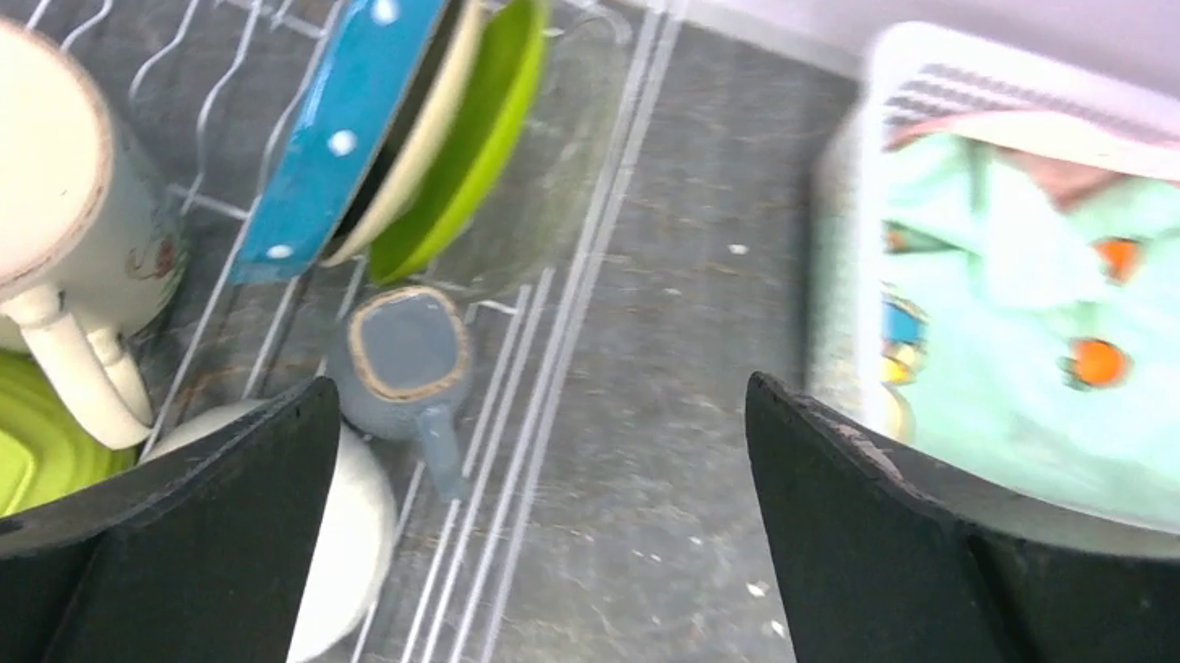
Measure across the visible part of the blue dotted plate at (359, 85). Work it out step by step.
Actual size ≈ 2.6 cm
Opposite edges: (312, 78), (392, 116)
Size in the image = √((392 − 312)² + (116 − 78)²) = 89 px
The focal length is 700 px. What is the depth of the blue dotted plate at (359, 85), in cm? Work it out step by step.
Depth = focal length × actual size / size in the image = 700 × 2.6 / 89 = 20.4 cm
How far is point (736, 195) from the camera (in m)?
0.451
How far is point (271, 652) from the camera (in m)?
0.111
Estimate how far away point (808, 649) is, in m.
0.113
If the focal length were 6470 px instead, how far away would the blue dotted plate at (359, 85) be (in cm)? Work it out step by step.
Depth = focal length × actual size / size in the image = 6470 × 2.6 / 89 = 189.0 cm
